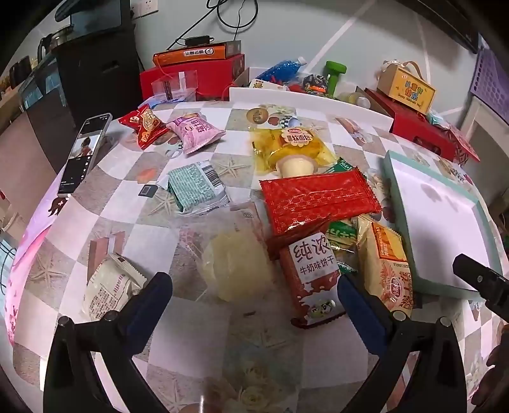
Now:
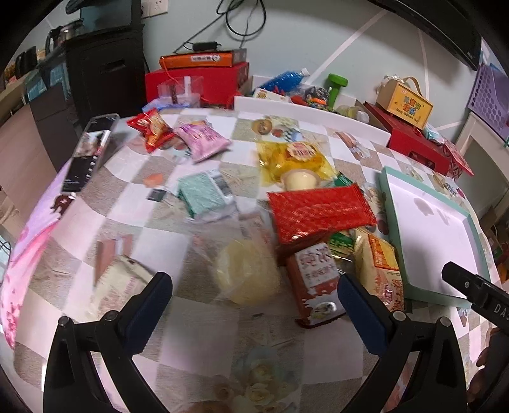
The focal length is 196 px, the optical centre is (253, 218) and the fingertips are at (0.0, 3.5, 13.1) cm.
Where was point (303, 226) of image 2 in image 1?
[299, 216]
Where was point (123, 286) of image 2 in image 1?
[113, 284]
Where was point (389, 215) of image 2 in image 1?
[395, 202]
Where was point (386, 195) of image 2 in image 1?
[391, 181]
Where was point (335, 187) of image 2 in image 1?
[334, 172]
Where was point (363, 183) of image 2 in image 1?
[366, 169]
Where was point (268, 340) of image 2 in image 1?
[262, 340]
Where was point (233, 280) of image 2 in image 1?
[218, 275]
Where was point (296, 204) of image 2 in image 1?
[291, 192]
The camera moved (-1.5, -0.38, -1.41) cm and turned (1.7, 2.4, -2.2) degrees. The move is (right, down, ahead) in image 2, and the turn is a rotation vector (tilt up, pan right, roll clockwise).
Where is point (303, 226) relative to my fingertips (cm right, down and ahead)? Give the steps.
Same point in image 1: (299, 216)
Lens distortion: small
Without the rotation = (299, 216) rotated by (-1.7, -2.4, 2.2) degrees = (290, 223)
Disparity in x = 290 − 303 = -13 px
Pixels from centre = 290 − 253 = 37 px
Depth = (focal length × move right − pixels from centre × move ahead) / disparity = (196 × (-1.5) − 37 × (-1.41)) / (-13) = (-294 − (-52.17)) / (-13) = -241.83 / (-13) = 18.6 cm
Right of the camera = (x − centre x) × depth / focal length = (303 − 253) × 18.6 / 196 = 4.7 cm
Down from the camera = (y − centre y) × depth / focal length = (226 − 218) × 18.6 / 196 = 0.8 cm
From the fingertips = (right, down, depth) − fingertips = (4.7, 0.8, 18.6) − (0.0, 3.5, 13.1) = (4.7, -2.7, 5.5) cm
Would closing now pinch that exact spot? no
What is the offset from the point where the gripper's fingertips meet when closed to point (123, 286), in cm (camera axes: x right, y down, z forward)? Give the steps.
Same point in image 1: (113, 284)
Lens distortion: too large to triangulate
Depth ≈ 13.8 cm
Right of the camera ≈ -11.5 cm
Down from the camera ≈ 6.0 cm
From the fingertips = (right, down, depth) − fingertips = (-11.5, 6.0, 13.8) − (0.0, 3.5, 13.1) = (-11.5, 2.5, 0.7) cm
Would closing now pinch that exact spot? no
